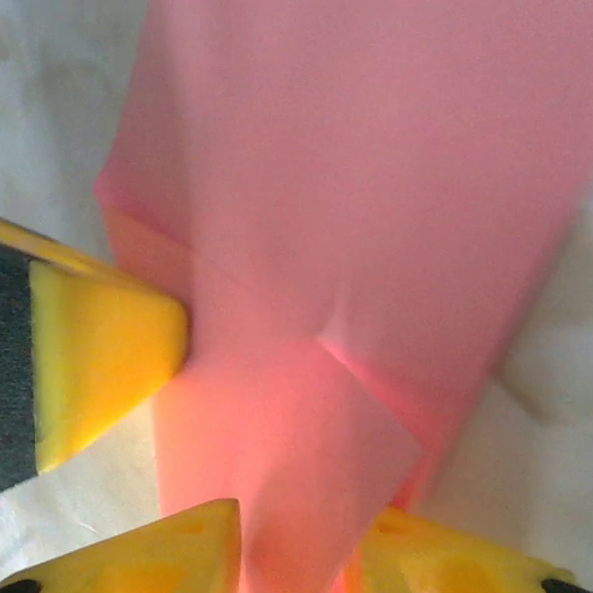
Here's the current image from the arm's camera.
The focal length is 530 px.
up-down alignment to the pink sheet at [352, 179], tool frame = up: 56 mm
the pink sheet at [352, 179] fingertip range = 62 mm
